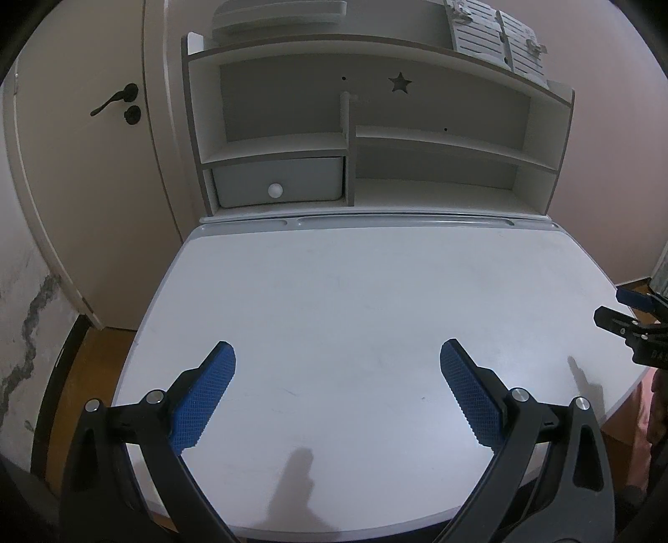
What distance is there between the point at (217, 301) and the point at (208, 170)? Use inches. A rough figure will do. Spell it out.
ten inches
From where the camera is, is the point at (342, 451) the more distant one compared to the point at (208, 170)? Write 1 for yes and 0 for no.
0
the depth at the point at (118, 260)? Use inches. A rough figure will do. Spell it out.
twenty-five inches
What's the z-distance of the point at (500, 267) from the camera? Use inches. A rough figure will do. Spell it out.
twelve inches
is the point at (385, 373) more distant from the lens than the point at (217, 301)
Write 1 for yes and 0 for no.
0
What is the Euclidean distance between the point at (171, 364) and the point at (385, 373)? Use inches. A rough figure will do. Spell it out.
eight inches
